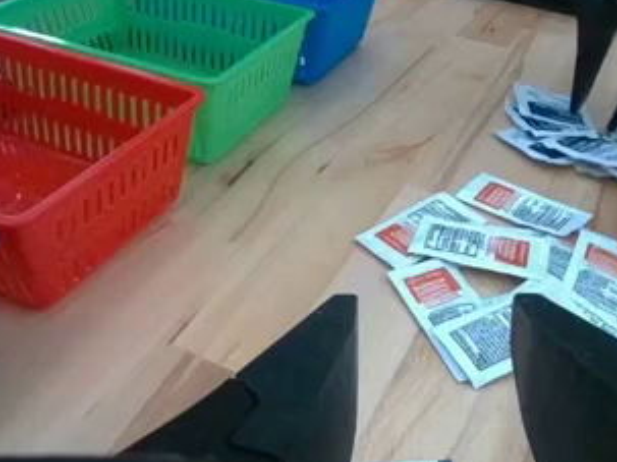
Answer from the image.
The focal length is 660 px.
far object the point at (x=597, y=406) vs the point at (x=530, y=401) ... point at (x=530, y=401)
excess range of the point at (x=5, y=125) relative to the point at (x=41, y=235) (m) ... 0.127
the point at (x=597, y=406)–the point at (x=125, y=192) distance (m) ... 0.235
sensor-to-point at (x=436, y=129) distance (m) ... 0.394
